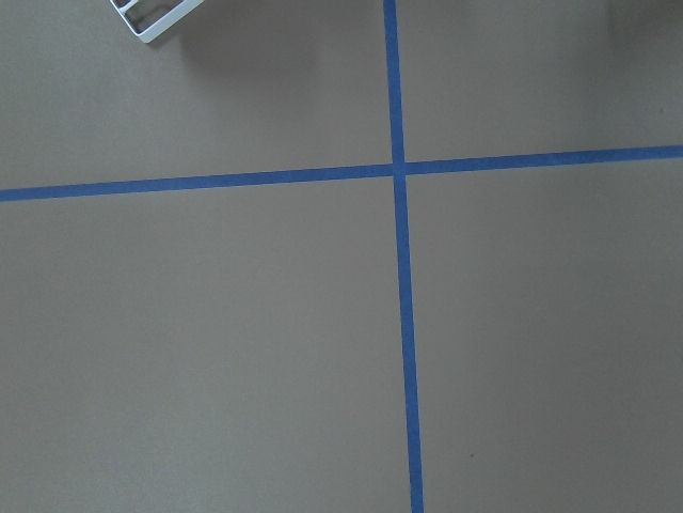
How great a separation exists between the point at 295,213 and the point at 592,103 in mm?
248

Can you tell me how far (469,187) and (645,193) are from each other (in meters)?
0.134

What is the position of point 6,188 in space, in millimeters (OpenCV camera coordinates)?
(-285, -60, 421)

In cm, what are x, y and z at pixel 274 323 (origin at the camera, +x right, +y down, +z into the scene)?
(-5.4, 5.2, 40.2)

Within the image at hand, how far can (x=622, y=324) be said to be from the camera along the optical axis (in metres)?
0.381

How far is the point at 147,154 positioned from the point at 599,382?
0.404 m

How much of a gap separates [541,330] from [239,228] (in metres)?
0.253

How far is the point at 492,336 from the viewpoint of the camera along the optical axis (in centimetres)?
38.9

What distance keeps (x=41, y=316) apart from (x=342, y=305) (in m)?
0.255

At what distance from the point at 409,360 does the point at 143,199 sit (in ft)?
0.834

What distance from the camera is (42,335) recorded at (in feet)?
1.369

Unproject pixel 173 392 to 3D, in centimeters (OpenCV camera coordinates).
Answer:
(-13.9, 11.0, 40.8)

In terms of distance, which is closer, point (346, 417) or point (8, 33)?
point (346, 417)

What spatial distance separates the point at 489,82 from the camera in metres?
0.390

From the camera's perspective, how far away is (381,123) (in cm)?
39.7

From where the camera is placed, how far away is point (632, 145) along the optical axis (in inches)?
15.03

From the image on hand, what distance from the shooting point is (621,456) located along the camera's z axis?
1.247 feet

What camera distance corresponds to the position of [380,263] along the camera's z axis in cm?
39.6

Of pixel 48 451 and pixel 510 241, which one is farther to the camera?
pixel 48 451

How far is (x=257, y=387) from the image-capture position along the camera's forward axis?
0.403 m

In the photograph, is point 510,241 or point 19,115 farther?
point 19,115
